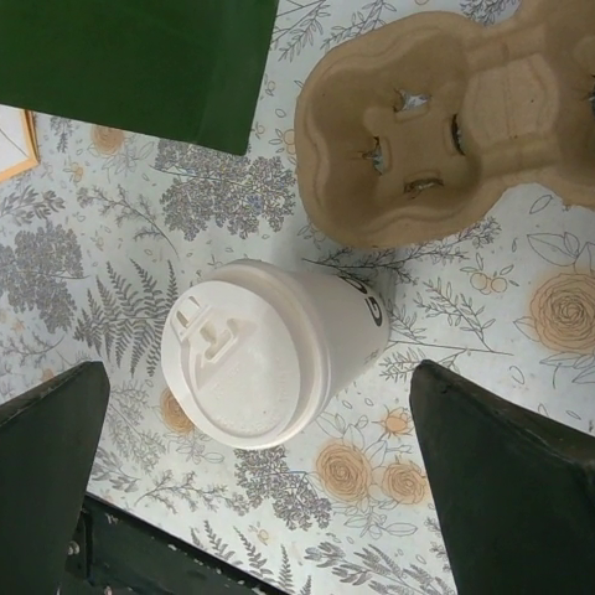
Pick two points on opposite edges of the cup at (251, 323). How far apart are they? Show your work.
Actual size ≈ 7.6 cm
Edge pixels: (207, 277), (327, 402)
Size in pixels = √((327 − 207)² + (402 − 277)²) = 173 px
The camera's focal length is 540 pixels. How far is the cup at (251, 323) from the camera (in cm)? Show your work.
Distance = focal length × actual size ÷ size in pixels = 540 × 7.6 ÷ 173 = 23.7 cm
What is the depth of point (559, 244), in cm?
27.1
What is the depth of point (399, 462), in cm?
33.3
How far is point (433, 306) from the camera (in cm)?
31.1
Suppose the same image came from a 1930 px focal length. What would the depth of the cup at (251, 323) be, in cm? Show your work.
Distance = focal length × actual size ÷ size in pixels = 1930 × 7.6 ÷ 173 = 84.8 cm
